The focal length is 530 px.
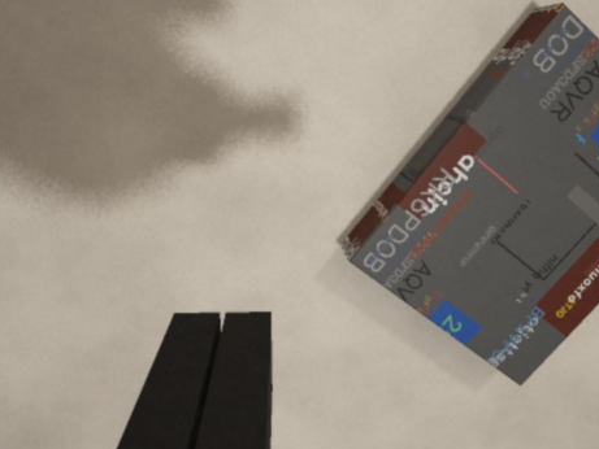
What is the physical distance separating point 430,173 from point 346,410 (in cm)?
12.6

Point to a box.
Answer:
(515,199)

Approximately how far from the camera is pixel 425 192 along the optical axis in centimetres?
20.9

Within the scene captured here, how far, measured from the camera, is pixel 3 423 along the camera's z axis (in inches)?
9.66

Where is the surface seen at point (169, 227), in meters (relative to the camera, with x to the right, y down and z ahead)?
(-0.055, 0.001, 0.226)

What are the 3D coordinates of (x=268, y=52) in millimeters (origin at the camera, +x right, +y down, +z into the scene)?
(-12, -68, 209)

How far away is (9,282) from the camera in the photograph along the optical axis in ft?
0.742

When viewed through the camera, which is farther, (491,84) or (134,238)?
(134,238)

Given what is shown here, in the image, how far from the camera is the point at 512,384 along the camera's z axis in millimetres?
264

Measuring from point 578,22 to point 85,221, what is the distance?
0.679ft

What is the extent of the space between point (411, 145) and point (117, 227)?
128mm

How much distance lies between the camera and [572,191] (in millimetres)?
214

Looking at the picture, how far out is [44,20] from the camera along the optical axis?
0.198 meters

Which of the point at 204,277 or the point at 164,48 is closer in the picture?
the point at 164,48

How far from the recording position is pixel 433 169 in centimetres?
20.6

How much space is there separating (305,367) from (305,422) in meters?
0.030

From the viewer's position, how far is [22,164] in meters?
0.213
